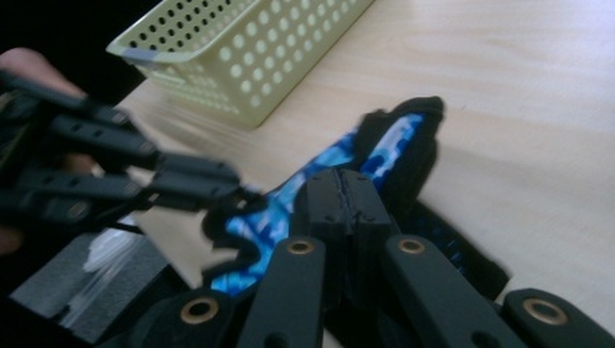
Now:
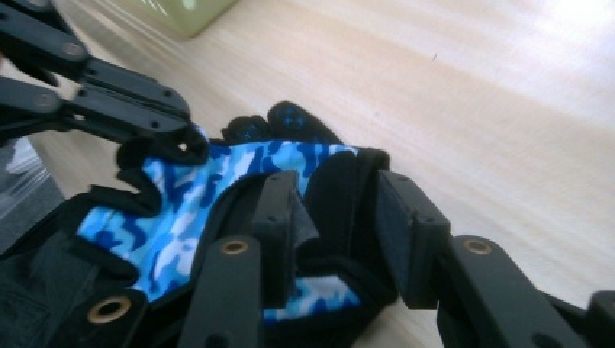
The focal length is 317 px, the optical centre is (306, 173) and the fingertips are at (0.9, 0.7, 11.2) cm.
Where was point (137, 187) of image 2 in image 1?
[234, 247]
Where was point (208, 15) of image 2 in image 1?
[269, 107]
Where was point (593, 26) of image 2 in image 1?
[596, 59]
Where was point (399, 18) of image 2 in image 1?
[425, 82]
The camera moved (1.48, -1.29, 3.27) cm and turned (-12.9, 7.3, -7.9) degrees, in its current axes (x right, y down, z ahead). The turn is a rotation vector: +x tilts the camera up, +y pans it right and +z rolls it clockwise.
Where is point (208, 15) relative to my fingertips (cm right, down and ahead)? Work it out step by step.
Match in image 1: (269, 107)
Lens distortion: small
With the camera's turn undone = (269, 107) rotated by (12.9, -7.3, 7.9) degrees = (238, 17)
Shift in x = 238 − 208 = 30 px
Pixels from centre = 238 − 306 = -68 px
Depth = (focal length × move right − pixels from centre × move ahead) / shift = (317 × 1.48 − (-68) × 3.27) / 30 = (469.16 − (-222.36)) / 30 = 691.52 / 30 = 23.1 cm
Right of the camera ≈ -7.2 cm
Down from the camera ≈ -11.7 cm
From the fingertips = (right, down, depth) − fingertips = (-7.2, -11.7, 23.1) − (0.9, 0.7, 11.2) = (-8.1, -12.4, 11.9) cm
Between the fingers? no
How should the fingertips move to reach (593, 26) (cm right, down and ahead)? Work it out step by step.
Match in image 1: (596, 59)
Lens distortion: small
With the camera's turn undone = (596, 59) rotated by (12.9, -7.3, 7.9) degrees = (568, 28)
Shift in x = 568 − 593 = -25 px
Pixels from centre = 568 − 306 = 262 px
Depth = (focal length × move right − pixels from centre × move ahead) / shift = (317 × 1.48 − 262 × 3.27) / (-25) = (469.16 − 856.74) / (-25) = -387.58 / (-25) = 15.5 cm
Right of the camera ≈ 14.2 cm
Down from the camera ≈ -7.3 cm
From the fingertips = (right, down, depth) − fingertips = (14.2, -7.3, 15.5) − (0.9, 0.7, 11.2) = (13.3, -8.0, 4.3) cm
Between the fingers? no
